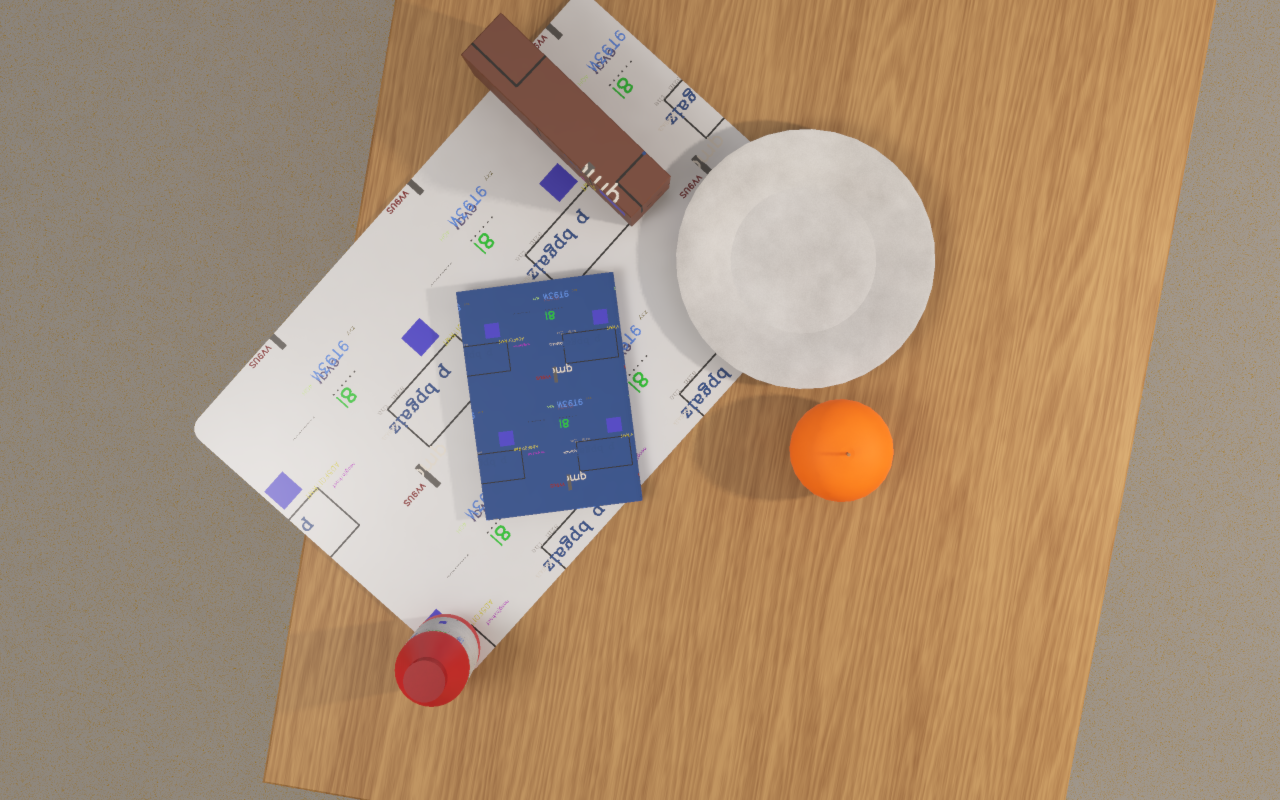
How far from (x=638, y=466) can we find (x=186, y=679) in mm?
895

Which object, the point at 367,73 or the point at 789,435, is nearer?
the point at 789,435

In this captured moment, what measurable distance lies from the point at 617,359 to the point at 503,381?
90 mm

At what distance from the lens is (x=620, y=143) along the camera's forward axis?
1152mm

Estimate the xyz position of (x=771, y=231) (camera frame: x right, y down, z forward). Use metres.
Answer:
(0.102, -0.131, 1.241)

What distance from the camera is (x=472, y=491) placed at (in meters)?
1.254

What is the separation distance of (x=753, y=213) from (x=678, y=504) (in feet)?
0.770

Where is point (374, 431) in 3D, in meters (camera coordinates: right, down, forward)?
(-0.208, 0.025, 1.252)

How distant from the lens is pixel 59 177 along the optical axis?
1886 mm

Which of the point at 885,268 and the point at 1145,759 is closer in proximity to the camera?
the point at 885,268

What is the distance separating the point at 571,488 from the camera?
123.8 centimetres

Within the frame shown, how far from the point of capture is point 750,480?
4.118ft

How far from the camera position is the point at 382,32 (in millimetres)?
1878

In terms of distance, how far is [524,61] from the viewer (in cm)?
115.0

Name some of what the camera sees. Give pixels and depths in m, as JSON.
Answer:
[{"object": "book", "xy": [549, 396], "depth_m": 1.236}, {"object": "bottle", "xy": [437, 660], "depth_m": 1.146}]

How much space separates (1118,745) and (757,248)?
975 millimetres

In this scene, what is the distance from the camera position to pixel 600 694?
1262mm
